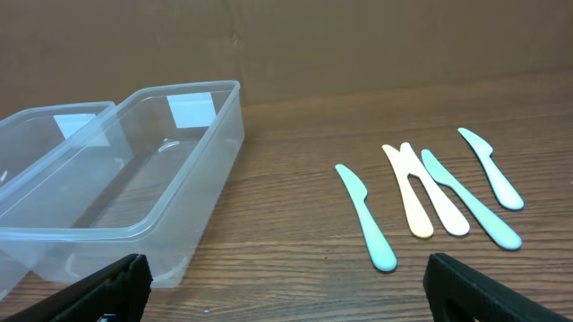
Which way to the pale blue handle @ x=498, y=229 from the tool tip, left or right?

right

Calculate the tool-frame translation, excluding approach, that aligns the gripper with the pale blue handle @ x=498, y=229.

right by 8.4 in and down by 4.4 in

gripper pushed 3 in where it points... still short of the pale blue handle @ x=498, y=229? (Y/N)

Y

